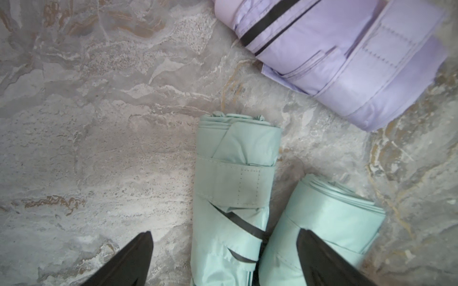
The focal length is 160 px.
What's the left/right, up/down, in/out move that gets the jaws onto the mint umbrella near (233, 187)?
0.6 cm to the right; 1.0 cm up; 2.9 cm forward
